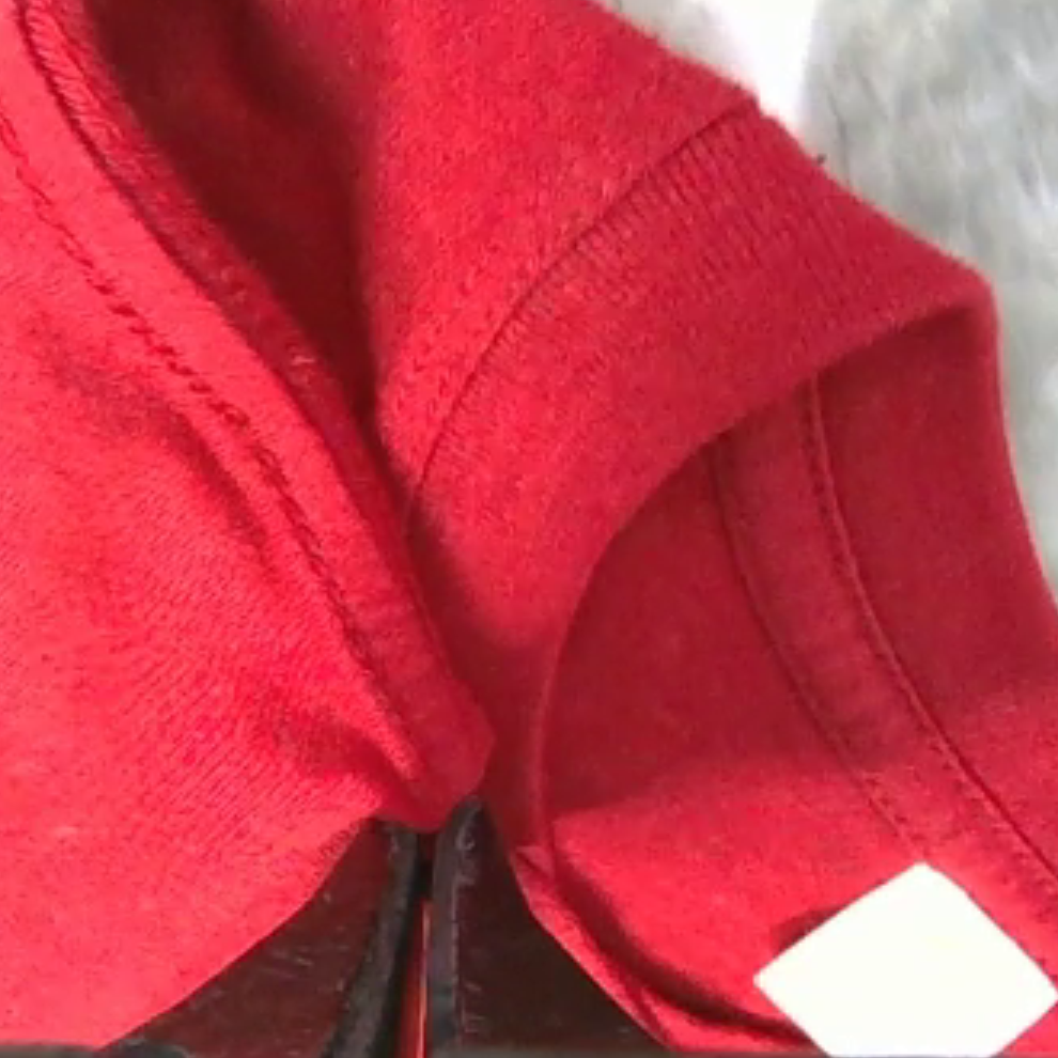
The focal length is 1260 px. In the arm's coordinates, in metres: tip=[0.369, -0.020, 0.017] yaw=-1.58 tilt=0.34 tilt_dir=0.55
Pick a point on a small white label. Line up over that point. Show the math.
Small white label: pixel (905, 976)
Spot straight below the gripper: (432, 829)
Offset right in the picture ≈ 0.057 m
Offset up in the picture ≈ -0.013 m
Picture right, in the arm's axes = (cos(yaw), sin(yaw)) = (cos(-1.58), sin(-1.58)) = (-0.009, -1.000)
Picture up, in the arm's axes = (-sin(yaw), cos(yaw)) = (1.000, -0.009)
Move = offset right × picture right + offset up × picture up = 0.057 × (-0.009, -1.000) + (-0.013) × (1.000, -0.009) = (-0.014, -0.057) m
New position = tip + move = (0.369, -0.020) + (-0.014, -0.057) = (0.355, -0.077) m
Distance to move = √((-0.014)² + (-0.057)²) = 0.059 m
Lined up before moving (within 0.02 m)? 0.059 ≥ 0.02, so no
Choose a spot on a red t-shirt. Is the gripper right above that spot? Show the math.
Red t-shirt: pixel (341, 399)
Spot straight below the gripper: (432, 829)
Offset right in the picture ≈ -0.008 m
Offset up in the picture ≈ 0.052 m
Picture right, in the arm's axes = (cos(yaw), sin(yaw)) = (cos(-1.58), sin(-1.58)) = (-0.009, -1.000)
Picture up, in the arm's axes = (-sin(yaw), cos(yaw)) = (1.000, -0.009)
Move = offset right × picture right + offset up × picture up = -0.008 × (-0.009, -1.000) + 0.052 × (1.000, -0.009) = (0.052, 0.008) m
New position = tip + move = (0.369, -0.020) + (0.052, 0.008) = (0.421, -0.012) m
Distance to move = √(0.052² + 0.008²) = 0.053 m
Lined up (within 0.02 m)? 0.053 ≥ 0.02, so no
